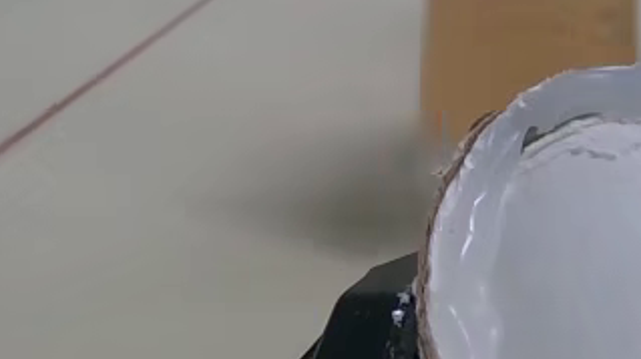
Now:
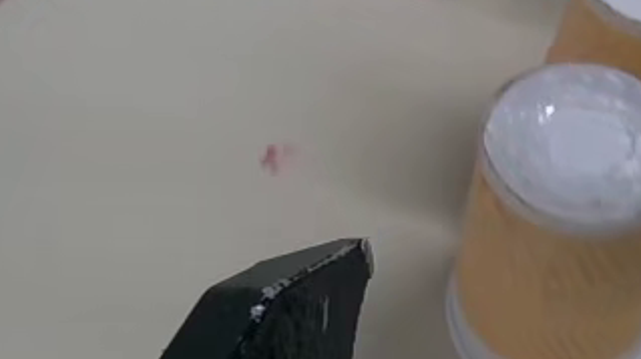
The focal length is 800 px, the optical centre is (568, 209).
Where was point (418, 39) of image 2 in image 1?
hidden
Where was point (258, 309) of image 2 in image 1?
on the gripper
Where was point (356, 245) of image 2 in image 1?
on the gripper
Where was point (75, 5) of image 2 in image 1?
out of view
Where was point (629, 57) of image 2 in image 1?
out of view
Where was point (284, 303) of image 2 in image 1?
on the gripper
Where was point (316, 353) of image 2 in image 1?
on the gripper
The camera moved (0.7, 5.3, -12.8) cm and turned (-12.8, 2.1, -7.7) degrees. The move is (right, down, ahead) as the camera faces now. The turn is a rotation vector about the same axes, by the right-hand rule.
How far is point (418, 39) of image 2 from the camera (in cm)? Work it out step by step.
In image 1: hidden, so can't triangulate
Depth by eye ≈ 32.4 cm
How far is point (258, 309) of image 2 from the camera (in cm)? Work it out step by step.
In image 1: it moves with the camera, so can't triangulate
Depth by eye ≈ 7.3 cm
